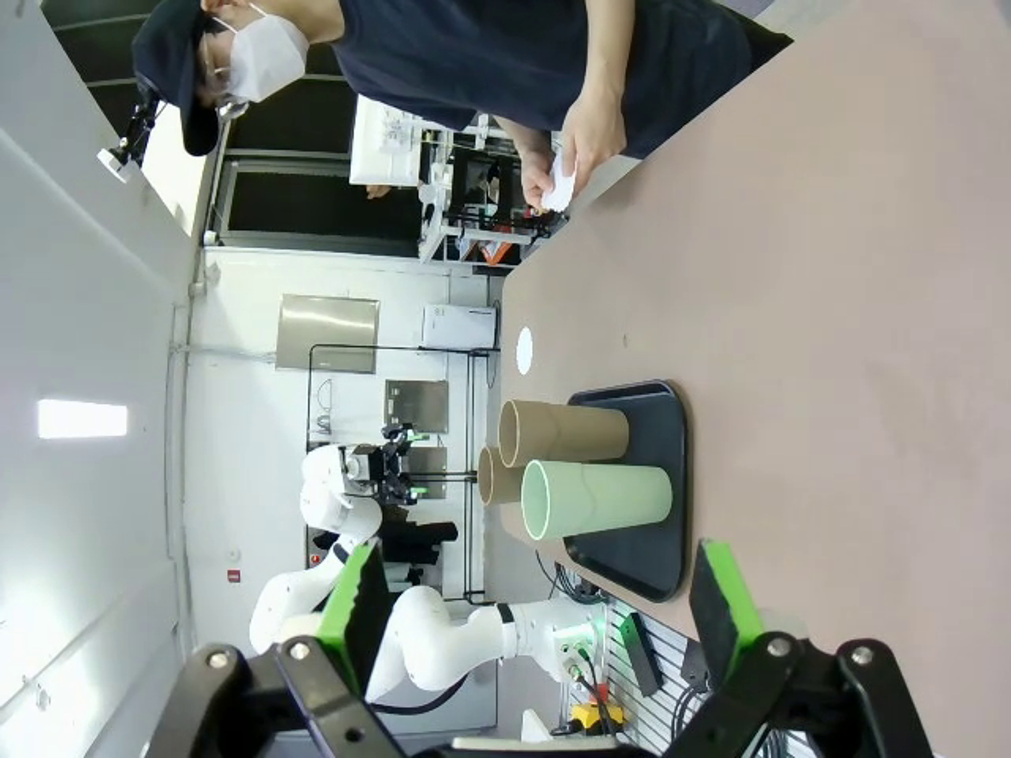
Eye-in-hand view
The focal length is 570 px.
To make 'the small white round disc at pixel (525,346) is ___ the camera than the mint cup at pixel (571,498)' false, which would you put in the blank, closer to or farther from? Return JSON.
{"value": "closer to"}
Would the lens need a shorter focus distance for the mint cup at pixel (571,498) than for the small white round disc at pixel (525,346)? Return JSON.
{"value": "yes"}
